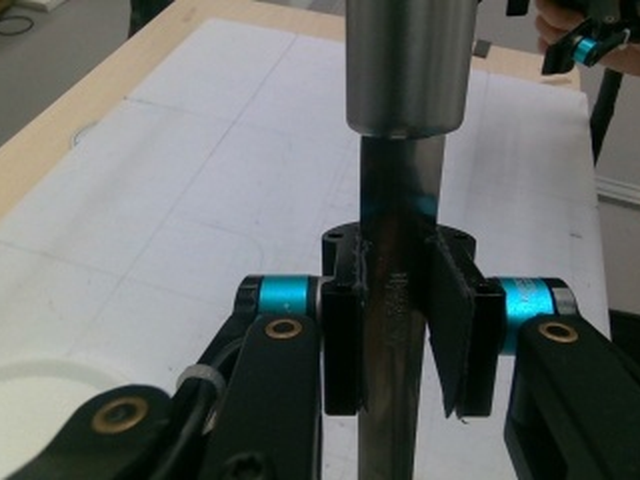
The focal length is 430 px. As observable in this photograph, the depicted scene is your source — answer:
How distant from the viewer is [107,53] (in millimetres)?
1703

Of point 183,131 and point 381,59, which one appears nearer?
point 381,59

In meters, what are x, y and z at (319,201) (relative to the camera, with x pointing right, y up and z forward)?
(0.000, 0.036, 0.396)

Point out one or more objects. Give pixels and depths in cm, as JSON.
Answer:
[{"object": "shaft", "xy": [395, 301], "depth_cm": 9.4}]

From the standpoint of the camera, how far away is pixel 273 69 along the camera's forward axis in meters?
0.526

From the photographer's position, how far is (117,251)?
36.4cm

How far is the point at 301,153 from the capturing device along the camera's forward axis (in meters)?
0.435

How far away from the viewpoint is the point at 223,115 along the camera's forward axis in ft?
1.545

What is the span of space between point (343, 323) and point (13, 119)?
1753 mm

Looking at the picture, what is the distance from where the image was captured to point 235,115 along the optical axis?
471 millimetres

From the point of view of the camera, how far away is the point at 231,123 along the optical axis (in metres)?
0.463

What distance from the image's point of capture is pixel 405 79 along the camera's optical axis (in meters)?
0.079

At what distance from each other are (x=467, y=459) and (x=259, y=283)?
24.2cm

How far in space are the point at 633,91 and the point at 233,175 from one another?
182.5 centimetres

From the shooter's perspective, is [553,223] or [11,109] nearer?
[553,223]

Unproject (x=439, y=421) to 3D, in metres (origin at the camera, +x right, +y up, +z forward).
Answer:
(0.078, -0.119, 0.279)

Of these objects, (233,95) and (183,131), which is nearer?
(183,131)

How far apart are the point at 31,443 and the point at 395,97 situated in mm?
302
